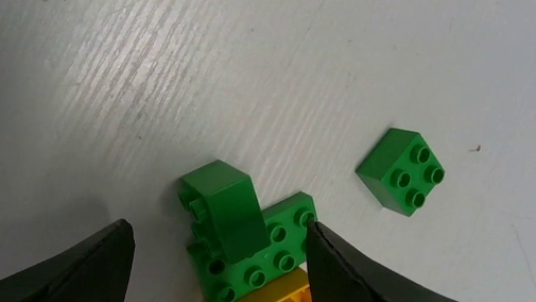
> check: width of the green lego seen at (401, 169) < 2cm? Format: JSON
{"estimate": false}
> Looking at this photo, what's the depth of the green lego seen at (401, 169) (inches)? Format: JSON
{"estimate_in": 7.9}
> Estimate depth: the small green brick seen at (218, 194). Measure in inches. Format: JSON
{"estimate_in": 6.0}
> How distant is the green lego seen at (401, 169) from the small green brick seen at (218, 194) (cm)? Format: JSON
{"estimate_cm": 10.0}
